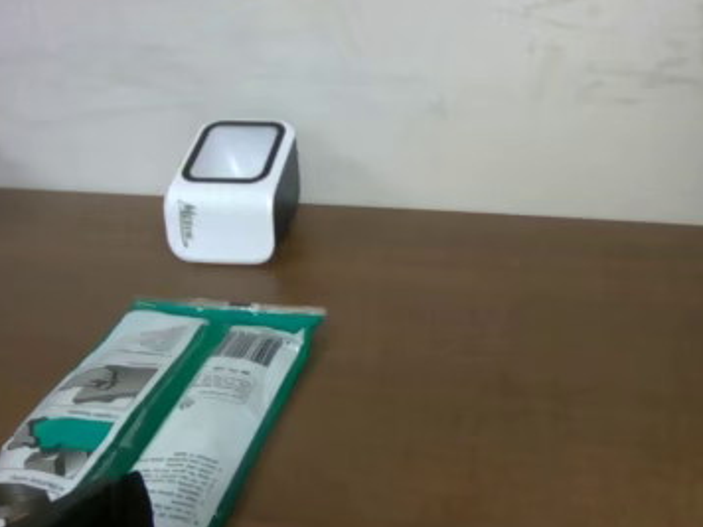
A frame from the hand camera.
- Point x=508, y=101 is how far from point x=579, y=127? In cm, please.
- My estimate is 6.8 centimetres.
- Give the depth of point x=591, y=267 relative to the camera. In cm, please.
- The camera is 50.8 centimetres from point x=591, y=267.
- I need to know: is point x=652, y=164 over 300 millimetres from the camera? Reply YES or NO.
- YES.
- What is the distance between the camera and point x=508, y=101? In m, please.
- Roughly 0.562 metres from the viewpoint.
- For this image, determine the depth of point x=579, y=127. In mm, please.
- Approximately 554 millimetres.
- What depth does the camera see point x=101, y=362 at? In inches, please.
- Estimated at 16.3 inches.
